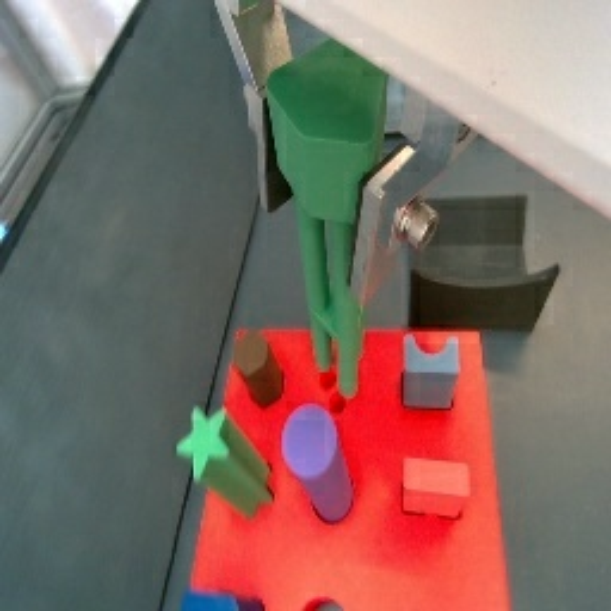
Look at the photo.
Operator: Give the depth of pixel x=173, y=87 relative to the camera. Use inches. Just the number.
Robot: 18.7
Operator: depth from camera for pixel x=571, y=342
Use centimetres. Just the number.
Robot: 35.5
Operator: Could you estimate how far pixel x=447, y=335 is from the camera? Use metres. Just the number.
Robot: 0.332
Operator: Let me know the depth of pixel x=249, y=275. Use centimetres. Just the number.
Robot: 47.5
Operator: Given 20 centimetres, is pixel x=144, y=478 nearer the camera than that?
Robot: No
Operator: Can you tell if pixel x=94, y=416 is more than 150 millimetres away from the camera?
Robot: Yes
